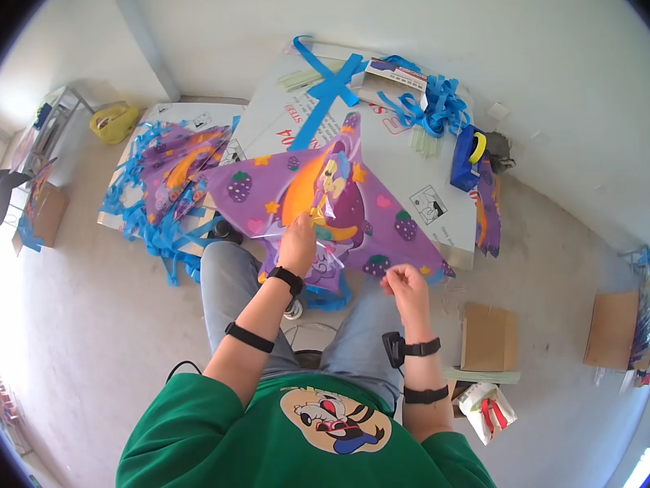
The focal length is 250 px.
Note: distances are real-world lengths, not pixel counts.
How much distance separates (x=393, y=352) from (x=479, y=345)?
0.839 meters

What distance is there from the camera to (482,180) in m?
0.988

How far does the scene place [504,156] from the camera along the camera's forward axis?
1057 mm

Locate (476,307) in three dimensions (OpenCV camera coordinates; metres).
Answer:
(0.730, 0.307, 1.023)

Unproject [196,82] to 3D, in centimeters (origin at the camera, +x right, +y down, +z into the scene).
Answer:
(-74.9, -92.7, 107.1)

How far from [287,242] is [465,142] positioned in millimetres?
614

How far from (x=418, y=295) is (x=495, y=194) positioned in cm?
94.7

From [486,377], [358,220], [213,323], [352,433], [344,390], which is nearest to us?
[352,433]

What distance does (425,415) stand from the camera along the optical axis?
0.335 meters

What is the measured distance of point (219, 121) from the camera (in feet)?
3.702

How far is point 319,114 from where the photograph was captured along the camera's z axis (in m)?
0.702

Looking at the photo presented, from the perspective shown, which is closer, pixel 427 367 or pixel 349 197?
pixel 427 367

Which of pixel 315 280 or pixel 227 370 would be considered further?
pixel 315 280

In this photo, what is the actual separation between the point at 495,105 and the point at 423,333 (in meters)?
1.051

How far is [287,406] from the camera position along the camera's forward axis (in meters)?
0.266

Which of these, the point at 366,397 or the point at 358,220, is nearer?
the point at 366,397

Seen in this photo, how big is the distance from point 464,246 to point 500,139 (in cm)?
78.1

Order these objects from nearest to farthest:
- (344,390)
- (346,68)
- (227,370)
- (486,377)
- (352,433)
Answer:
(352,433) → (227,370) → (344,390) → (346,68) → (486,377)

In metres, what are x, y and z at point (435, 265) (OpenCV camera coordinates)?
(0.299, 0.058, 0.627)

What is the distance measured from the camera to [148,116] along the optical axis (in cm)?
108.5

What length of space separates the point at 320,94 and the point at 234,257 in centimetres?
57.7

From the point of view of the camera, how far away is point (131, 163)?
1.005m

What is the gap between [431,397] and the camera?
1.116 feet
